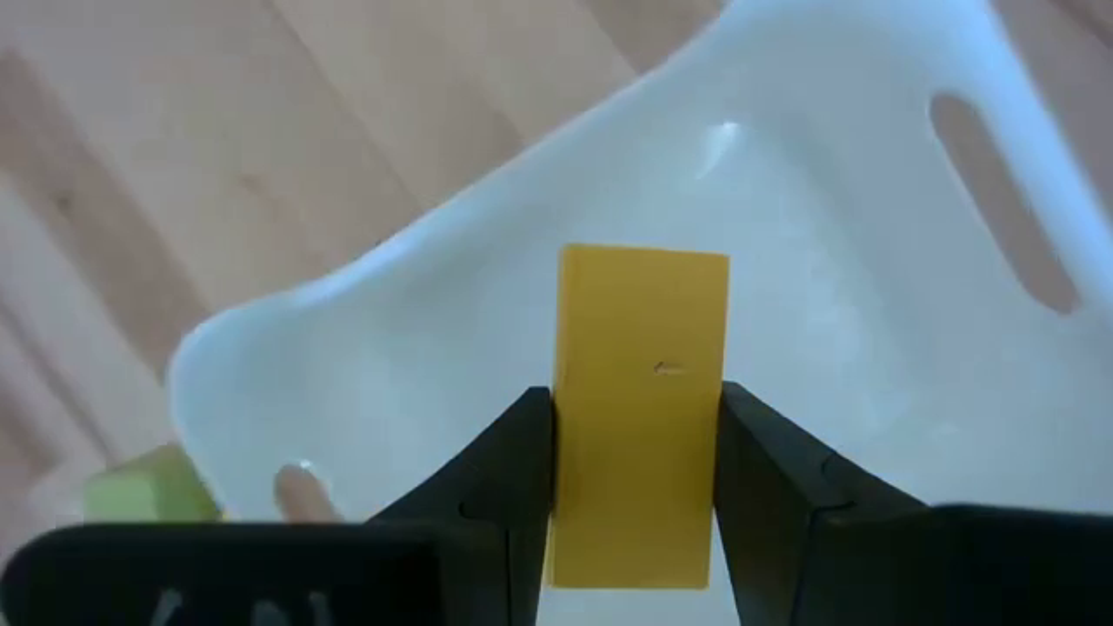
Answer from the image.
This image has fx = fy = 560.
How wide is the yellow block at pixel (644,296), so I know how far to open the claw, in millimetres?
Around 27 mm, I'd say.
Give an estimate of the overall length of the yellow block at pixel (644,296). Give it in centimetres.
5.5 cm, roughly.
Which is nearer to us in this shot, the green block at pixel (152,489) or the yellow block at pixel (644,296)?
It looks like the yellow block is nearer.
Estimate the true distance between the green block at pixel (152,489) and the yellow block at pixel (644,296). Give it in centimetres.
Approximately 21.2 cm.
